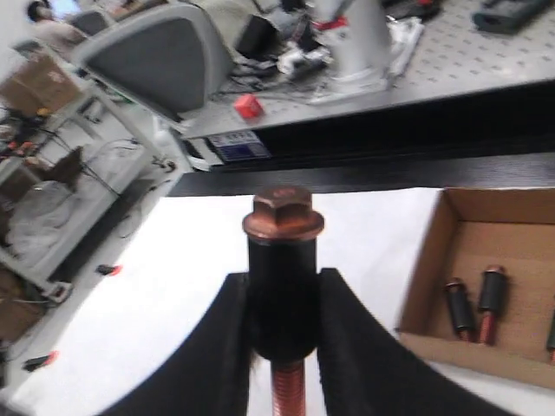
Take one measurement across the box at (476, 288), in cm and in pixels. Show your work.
Physical size: about 15.9 cm
Opposite edges: (476, 189), (476, 370)
Size in the image = 370 - 189 = 181 px
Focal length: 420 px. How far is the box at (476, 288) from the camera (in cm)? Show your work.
Distance from the camera = focal length * physical size / size in the image = 420 * 15.9 / 181 = 36.9 cm
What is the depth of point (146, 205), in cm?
269.9
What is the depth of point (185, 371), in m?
0.078
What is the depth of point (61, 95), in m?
2.396
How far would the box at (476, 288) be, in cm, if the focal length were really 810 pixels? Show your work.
Distance from the camera = focal length * physical size / size in the image = 810 * 15.9 / 181 = 71.2 cm
